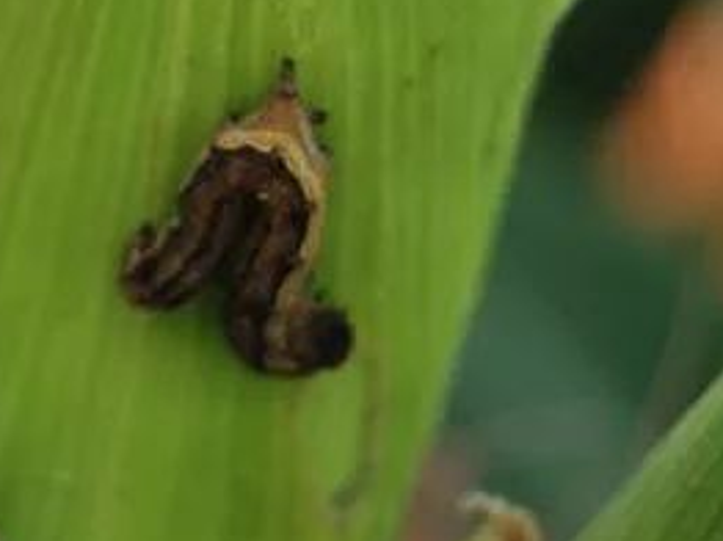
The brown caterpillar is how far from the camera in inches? Approx. 9.3 inches
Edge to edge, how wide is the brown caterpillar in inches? Approx. 0.4 inches
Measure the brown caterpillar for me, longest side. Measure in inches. Approx. 0.7 inches
